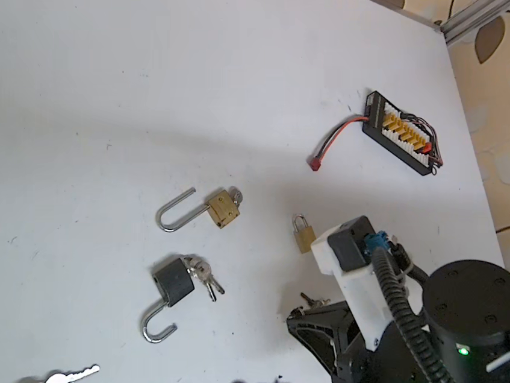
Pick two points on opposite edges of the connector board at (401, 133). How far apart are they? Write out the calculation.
Real size ≈ 13.9 cm
Edge pixels: (365, 106), (434, 157)
Size in the image = √((434 - 365)² + (157 - 106)²) = 86 px
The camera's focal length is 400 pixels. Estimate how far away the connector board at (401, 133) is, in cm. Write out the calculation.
Distance = focal length · real size / size in the image = 400 · 13.9 / 86 = 64.7 cm
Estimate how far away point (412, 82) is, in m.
0.710
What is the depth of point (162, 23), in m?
0.456
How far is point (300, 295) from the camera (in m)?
0.451
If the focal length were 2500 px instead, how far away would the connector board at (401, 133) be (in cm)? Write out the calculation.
Distance = focal length · real size / size in the image = 2500 · 13.9 / 86 = 404.1 cm
